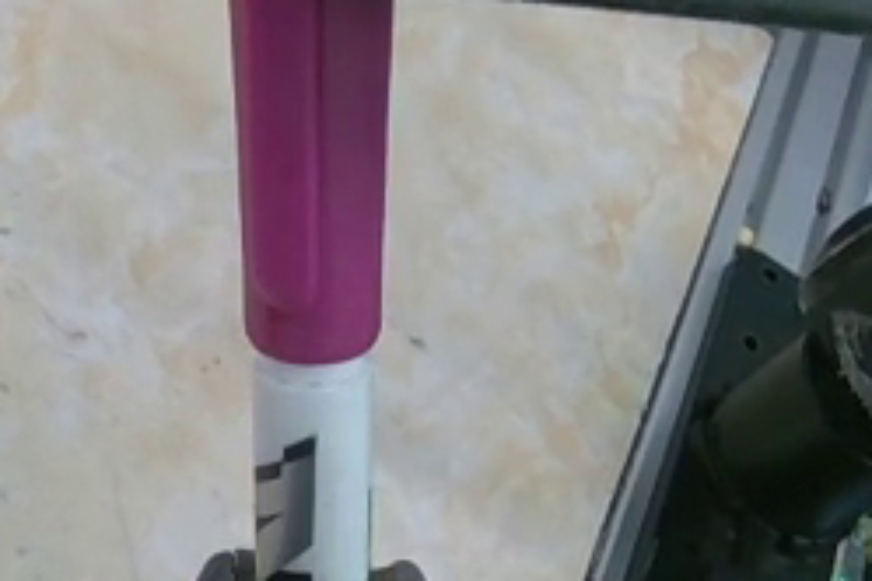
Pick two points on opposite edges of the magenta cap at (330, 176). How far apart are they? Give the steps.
Real span ≈ 1.0 cm
Opposite edges: (239, 176), (383, 176)
Span in pixels = 383 - 239 = 144 px
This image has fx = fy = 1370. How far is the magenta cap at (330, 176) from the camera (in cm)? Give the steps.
Depth = focal length · real span / span in pixels = 1370 · 1.0 / 144 = 9.5 cm
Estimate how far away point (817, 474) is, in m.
0.443
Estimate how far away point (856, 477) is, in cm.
43.6
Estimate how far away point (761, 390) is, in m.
0.458
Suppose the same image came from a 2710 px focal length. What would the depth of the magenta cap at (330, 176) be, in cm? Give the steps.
Depth = focal length · real span / span in pixels = 2710 · 1.0 / 144 = 18.8 cm
